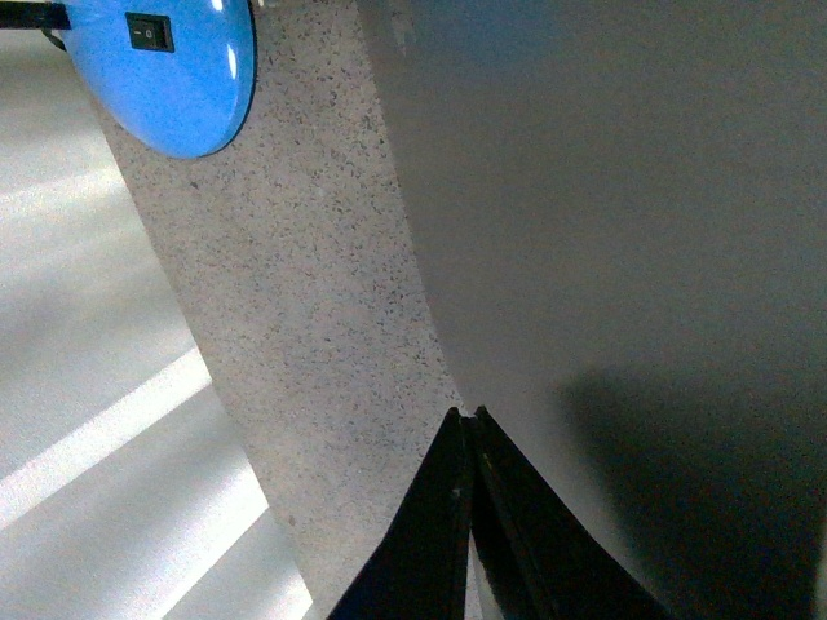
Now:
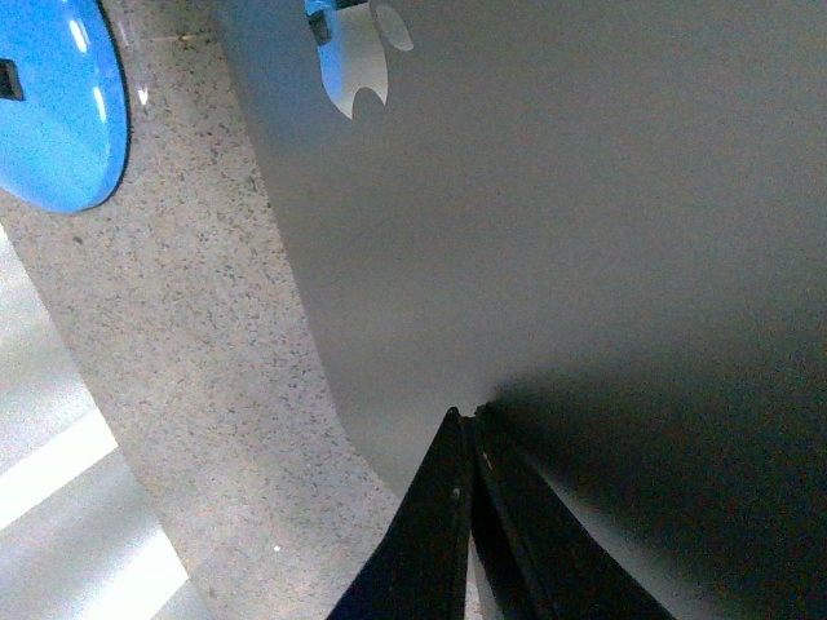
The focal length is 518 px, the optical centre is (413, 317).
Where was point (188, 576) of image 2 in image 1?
[268, 505]
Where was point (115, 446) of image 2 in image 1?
[211, 380]
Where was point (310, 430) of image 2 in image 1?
[403, 353]
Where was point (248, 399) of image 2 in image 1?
[344, 327]
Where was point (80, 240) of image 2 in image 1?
[196, 186]
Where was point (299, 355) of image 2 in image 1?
[398, 281]
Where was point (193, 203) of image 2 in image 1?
[309, 143]
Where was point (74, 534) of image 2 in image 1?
[176, 457]
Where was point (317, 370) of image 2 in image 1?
[414, 294]
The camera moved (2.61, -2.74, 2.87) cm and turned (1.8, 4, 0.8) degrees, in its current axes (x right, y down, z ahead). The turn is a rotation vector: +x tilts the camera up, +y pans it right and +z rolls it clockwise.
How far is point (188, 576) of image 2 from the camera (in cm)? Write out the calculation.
Match in image 1: (268, 505)
Lens distortion: small
With the camera's turn undone = (268, 505) rotated by (-1.8, -4, -0.8) degrees = (229, 530)
Shift in y = 530 - 576 = -46 px
Pixels from centre = 530 - 317 = 213 px
Depth = (focal length * move down - pixels from centre * move ahead) / shift = (518 * (-2.74) - 213 * 2.87) / (-46) = (-1419.32 - 611.31) / (-46) = -2030.63 / (-46) = 44.1 cm
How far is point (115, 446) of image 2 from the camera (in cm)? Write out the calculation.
Match in image 1: (211, 380)
Lens distortion: small
With the camera's turn undone = (211, 380) rotated by (-1.8, -4, -0.8) degrees = (168, 402)
Shift in x = 168 - 115 = 53 px
Pixels from centre = 168 - 413 = -245 px
Depth = (focal length * move right - pixels from centre * move ahead) / shift = (518 * 2.61 - (-245) * 2.87) / 53 = (1351.98 - (-703.15)) / 53 = 2055.13 / 53 = 38.8 cm
